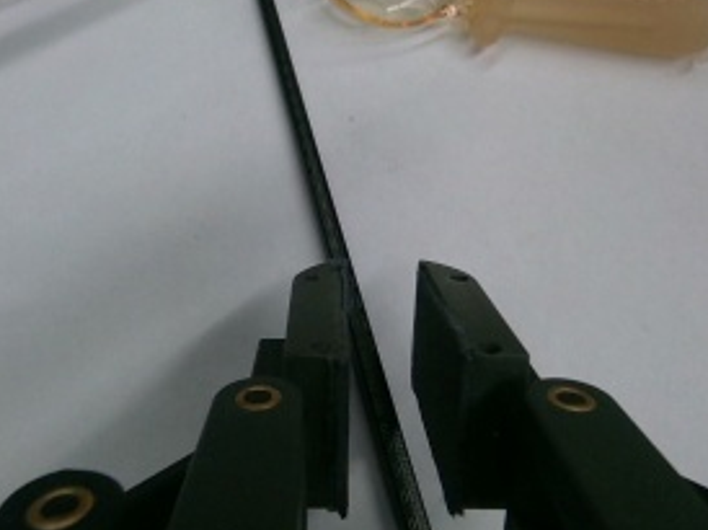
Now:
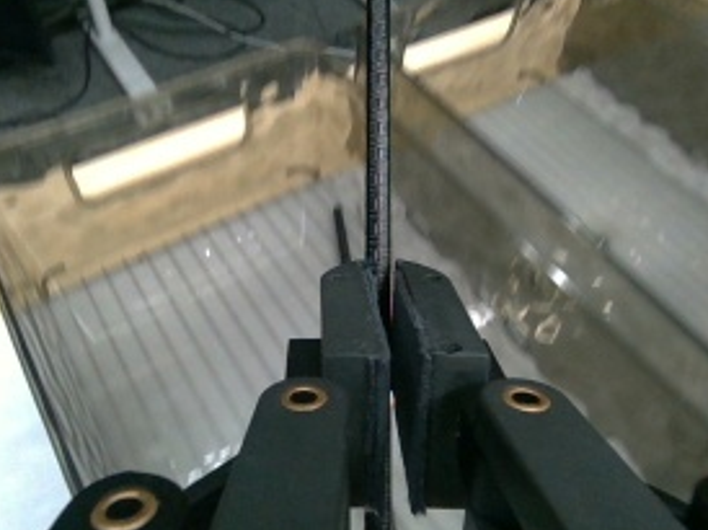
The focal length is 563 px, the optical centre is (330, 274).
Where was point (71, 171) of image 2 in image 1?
out of view
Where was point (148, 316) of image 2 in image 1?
out of view
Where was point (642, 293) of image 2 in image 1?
out of view
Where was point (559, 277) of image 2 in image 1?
out of view
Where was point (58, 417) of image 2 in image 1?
out of view
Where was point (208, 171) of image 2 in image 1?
out of view
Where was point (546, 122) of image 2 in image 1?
out of view
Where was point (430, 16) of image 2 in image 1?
out of view
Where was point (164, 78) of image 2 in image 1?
out of view
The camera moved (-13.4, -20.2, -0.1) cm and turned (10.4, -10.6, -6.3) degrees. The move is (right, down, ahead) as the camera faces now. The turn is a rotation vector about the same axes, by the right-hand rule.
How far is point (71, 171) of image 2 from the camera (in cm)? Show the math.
Match in image 1: out of view, so can't triangulate
Estimated depth ≈ 23.4 cm
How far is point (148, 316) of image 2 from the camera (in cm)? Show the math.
Match in image 1: out of view, so can't triangulate
Estimated depth ≈ 25.4 cm
